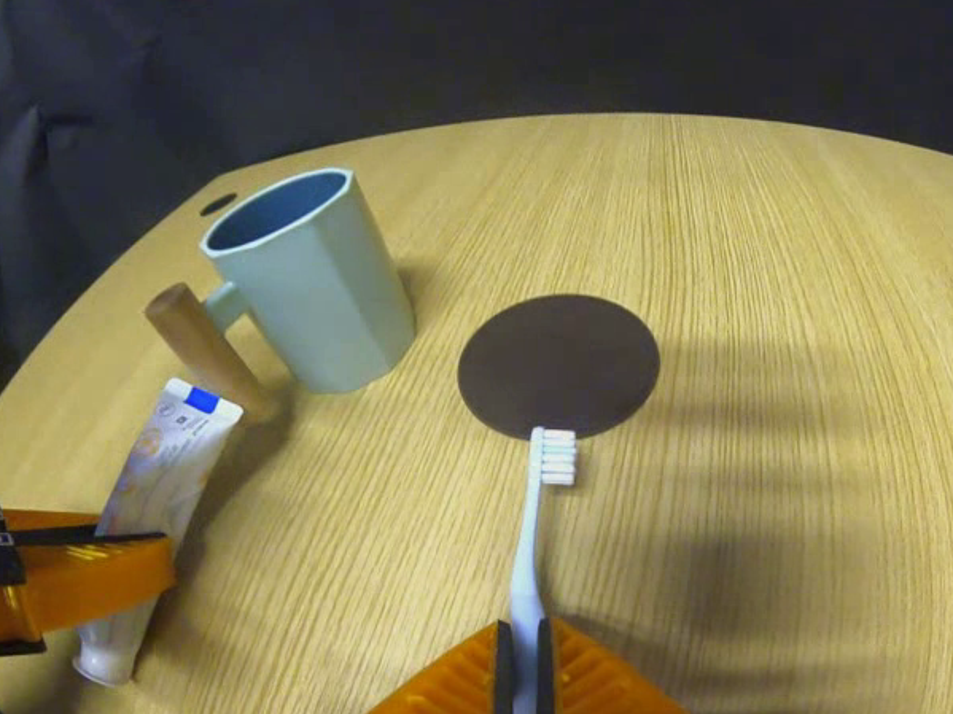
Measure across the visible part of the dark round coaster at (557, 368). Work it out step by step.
Actual span ~ 8.2 cm
Edge pixels: (457, 370), (657, 360)
Apparent span = sqrt((657 - 457)**2 + (370 - 360)**2) = 200 px
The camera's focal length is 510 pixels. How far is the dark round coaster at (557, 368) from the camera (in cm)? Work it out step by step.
Distance from the camera = focal length * actual span / apparent span = 510 * 8.2 / 200 = 20.9 cm
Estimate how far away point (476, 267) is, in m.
0.26
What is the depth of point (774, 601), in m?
0.13
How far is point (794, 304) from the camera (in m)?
0.21
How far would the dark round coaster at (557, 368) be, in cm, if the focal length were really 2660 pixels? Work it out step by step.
Distance from the camera = focal length * actual span / apparent span = 2660 * 8.2 / 200 = 109.1 cm
